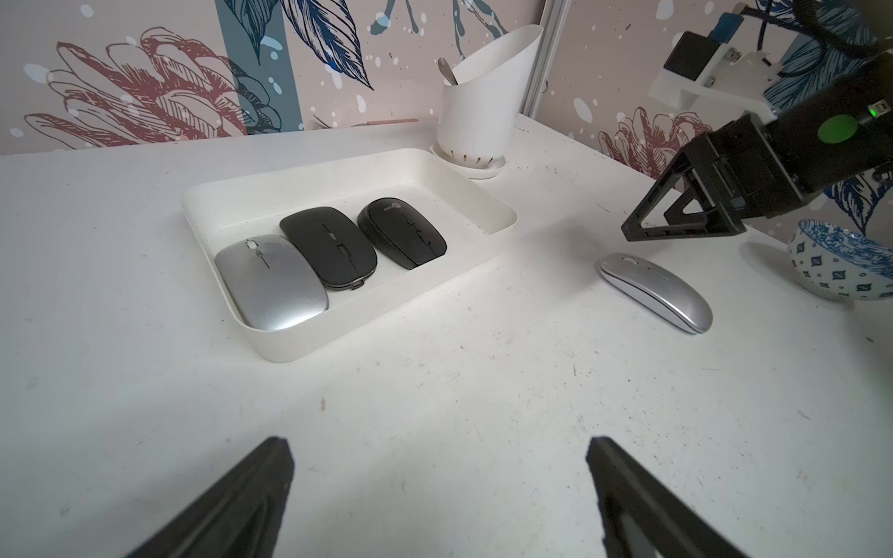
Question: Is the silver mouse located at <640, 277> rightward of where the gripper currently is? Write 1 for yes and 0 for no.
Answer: 1

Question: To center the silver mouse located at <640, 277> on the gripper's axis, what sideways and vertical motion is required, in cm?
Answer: It's 20.6 centimeters right and 6.2 centimeters down.

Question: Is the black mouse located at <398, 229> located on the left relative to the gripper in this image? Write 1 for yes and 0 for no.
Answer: 1

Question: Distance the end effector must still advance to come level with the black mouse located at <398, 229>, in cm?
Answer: Roughly 22.9 centimeters ahead of the tips.

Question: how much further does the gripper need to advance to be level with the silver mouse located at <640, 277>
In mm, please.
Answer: 224 millimeters.

